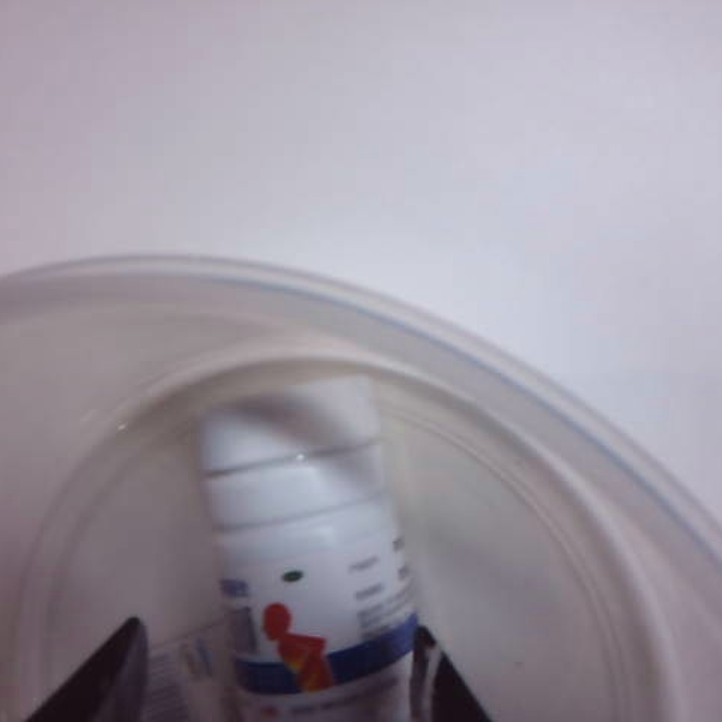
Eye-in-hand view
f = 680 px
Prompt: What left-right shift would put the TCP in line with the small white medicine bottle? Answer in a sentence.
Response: It comes to 3 mm to the right.

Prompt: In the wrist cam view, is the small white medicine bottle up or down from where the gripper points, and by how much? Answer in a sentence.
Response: Nudge it 4 mm up.

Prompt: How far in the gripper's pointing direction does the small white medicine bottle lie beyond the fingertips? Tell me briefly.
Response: Around 9 mm forward.

